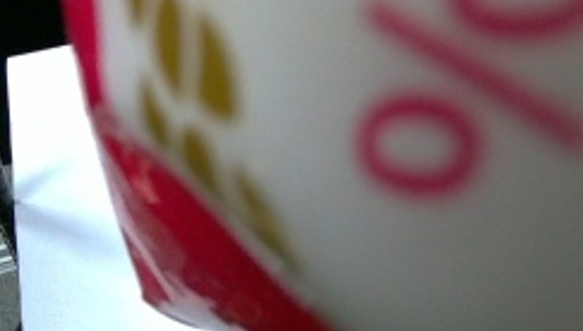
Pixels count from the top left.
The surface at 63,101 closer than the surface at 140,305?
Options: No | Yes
No

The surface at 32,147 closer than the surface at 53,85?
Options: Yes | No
Yes

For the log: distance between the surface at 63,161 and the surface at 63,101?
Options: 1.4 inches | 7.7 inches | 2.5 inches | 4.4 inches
2.5 inches

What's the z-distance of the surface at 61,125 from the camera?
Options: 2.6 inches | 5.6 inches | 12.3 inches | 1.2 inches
12.3 inches

